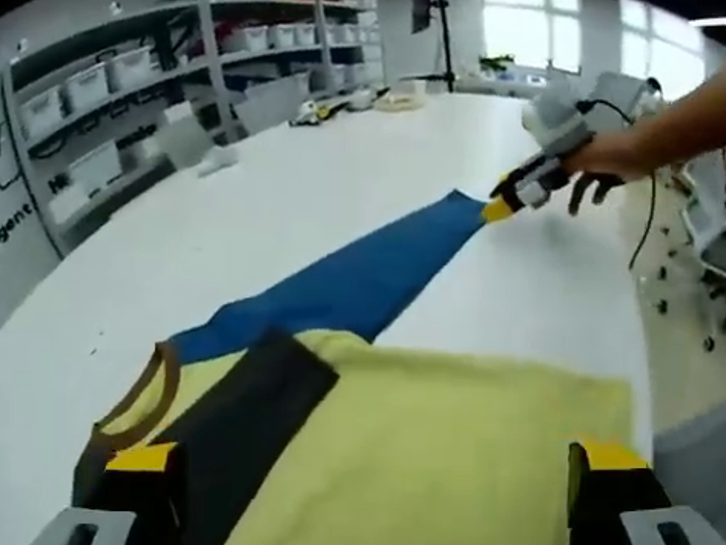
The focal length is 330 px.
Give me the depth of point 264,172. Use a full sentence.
The depth of point 264,172 is 29 inches.
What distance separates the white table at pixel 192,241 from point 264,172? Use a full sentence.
Going straight from the white table at pixel 192,241 to point 264,172 covers 12 inches.
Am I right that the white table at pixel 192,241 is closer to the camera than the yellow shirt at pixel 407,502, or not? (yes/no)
No
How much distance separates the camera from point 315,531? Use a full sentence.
The camera is separated from point 315,531 by 6 inches.
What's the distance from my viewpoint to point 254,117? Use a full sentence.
The camera sees point 254,117 at a depth of 51 inches.
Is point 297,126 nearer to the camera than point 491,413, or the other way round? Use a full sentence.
Comparing point 491,413 and point 297,126, the smaller distance from the camera belongs to point 491,413.
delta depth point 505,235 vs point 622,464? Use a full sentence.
The depth of point 505,235 exceeds that of point 622,464 by 13 inches.
